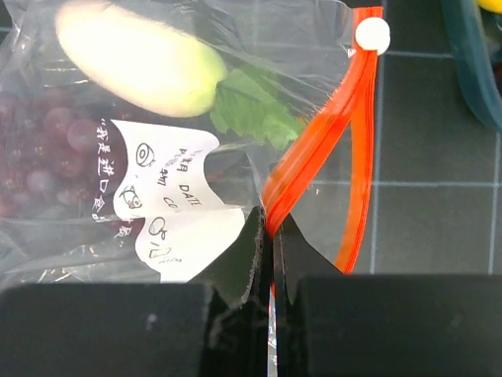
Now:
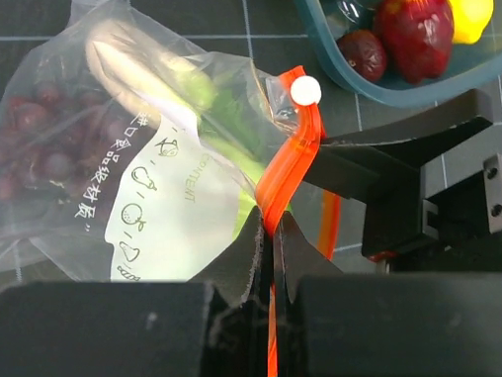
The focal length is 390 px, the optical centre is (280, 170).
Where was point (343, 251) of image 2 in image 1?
hidden
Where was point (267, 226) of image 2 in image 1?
on the gripper
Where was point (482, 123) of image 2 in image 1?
moved
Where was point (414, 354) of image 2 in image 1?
on the gripper
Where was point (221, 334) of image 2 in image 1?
on the gripper
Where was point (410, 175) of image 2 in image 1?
moved
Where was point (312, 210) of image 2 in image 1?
[420, 260]
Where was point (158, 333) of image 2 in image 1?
on the gripper
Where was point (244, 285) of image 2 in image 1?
on the gripper
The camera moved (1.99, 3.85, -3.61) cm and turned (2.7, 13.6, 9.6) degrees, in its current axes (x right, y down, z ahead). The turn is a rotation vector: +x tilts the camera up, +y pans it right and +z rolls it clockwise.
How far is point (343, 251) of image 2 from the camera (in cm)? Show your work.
Match in image 1: hidden, so can't triangulate
Depth ~ 39.2 cm
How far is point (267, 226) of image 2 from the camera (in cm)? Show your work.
Match in image 1: it moves with the camera, so can't triangulate
Depth ~ 12.5 cm
